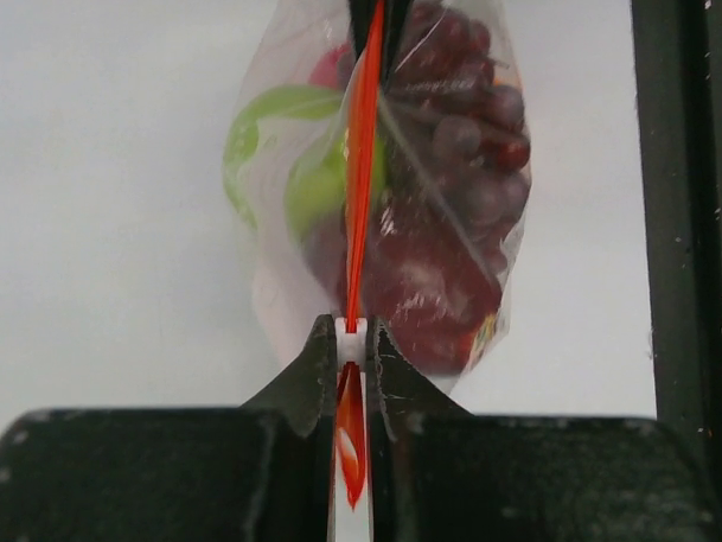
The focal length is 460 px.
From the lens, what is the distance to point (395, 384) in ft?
0.297

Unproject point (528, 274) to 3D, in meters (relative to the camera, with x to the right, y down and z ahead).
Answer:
(0.116, 0.002, 0.320)

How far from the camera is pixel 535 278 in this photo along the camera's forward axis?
12.57 inches

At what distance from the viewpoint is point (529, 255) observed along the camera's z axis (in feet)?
1.049

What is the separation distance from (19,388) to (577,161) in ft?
1.619

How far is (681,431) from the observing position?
0.310 metres

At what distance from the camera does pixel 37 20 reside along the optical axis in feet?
1.319

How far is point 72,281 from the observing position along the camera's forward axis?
392 millimetres

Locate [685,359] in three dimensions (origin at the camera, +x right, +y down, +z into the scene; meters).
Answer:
(0.219, 0.060, 0.308)

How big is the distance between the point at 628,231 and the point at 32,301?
481mm

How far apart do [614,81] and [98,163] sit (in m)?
0.403

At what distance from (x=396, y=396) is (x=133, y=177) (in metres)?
0.369

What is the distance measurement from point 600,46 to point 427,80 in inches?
7.75

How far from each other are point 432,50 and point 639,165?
19.7cm

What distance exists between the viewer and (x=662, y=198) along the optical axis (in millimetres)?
309

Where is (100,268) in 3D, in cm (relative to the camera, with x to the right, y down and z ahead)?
(-22.1, -0.2, 38.6)

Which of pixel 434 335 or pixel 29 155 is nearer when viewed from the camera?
pixel 434 335

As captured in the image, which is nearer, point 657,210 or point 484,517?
point 484,517

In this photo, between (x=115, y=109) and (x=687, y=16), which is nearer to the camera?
(x=687, y=16)

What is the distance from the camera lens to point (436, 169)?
7.23 inches

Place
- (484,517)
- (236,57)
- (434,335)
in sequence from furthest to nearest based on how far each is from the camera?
(236,57), (434,335), (484,517)

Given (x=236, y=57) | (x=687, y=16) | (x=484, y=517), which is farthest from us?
(x=236, y=57)

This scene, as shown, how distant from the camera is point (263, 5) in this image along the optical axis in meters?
0.358
